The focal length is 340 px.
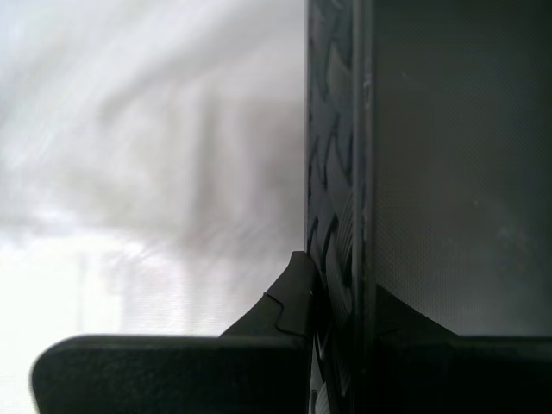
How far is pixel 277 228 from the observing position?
0.184m

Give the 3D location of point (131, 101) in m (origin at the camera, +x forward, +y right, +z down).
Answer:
(0.180, -0.081, -0.058)

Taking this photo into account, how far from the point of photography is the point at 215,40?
18.4cm

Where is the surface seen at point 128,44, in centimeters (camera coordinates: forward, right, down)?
(18.0, -8.3, -8.9)

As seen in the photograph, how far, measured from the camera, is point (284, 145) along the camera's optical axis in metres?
0.186

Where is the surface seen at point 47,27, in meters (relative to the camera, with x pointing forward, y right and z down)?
(0.177, -0.124, -0.096)

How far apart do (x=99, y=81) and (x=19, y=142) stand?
0.052 metres

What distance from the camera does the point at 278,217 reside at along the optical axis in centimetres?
18.4

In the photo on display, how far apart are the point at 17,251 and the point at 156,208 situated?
0.238ft

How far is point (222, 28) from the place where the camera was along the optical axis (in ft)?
0.604

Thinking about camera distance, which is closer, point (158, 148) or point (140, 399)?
point (140, 399)

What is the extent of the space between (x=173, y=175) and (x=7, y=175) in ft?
0.277

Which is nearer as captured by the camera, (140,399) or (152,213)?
(140,399)

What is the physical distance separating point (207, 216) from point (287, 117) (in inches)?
2.72

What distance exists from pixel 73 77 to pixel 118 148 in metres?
0.045

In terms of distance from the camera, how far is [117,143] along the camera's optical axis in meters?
0.179

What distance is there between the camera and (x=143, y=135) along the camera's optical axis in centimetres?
18.0

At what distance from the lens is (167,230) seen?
0.581 ft

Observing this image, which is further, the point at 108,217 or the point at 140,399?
the point at 108,217

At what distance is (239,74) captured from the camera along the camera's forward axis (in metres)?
0.185
